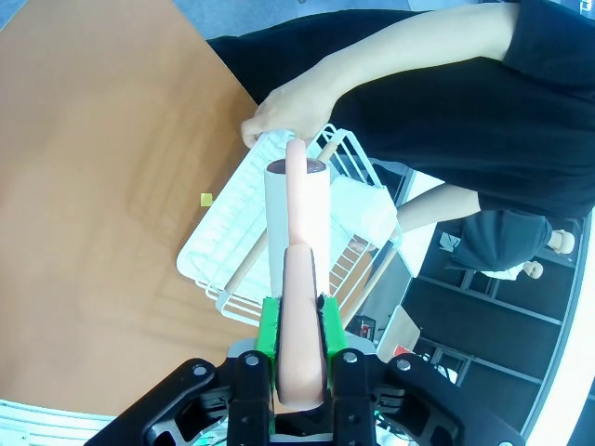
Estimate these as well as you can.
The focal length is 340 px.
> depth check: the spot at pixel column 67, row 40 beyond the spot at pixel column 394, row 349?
No.
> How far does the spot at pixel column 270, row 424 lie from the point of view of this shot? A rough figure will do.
Approximately 8 centimeters.
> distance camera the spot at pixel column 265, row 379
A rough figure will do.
Approximately 10 centimeters.
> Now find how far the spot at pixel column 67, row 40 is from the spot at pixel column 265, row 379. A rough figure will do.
Approximately 41 centimeters.
